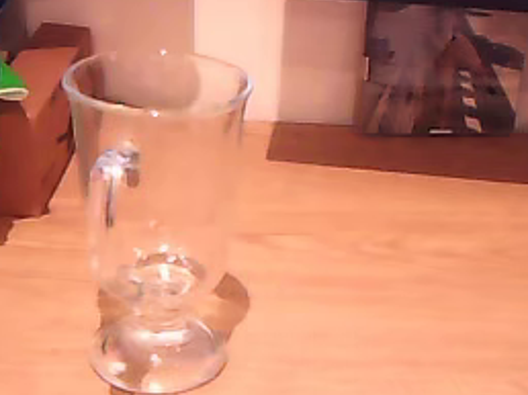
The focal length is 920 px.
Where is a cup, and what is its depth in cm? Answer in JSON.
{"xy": [156, 215], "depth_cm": 30.2}
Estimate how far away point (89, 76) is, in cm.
31.5
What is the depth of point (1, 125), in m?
0.427
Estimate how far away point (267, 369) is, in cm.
36.4
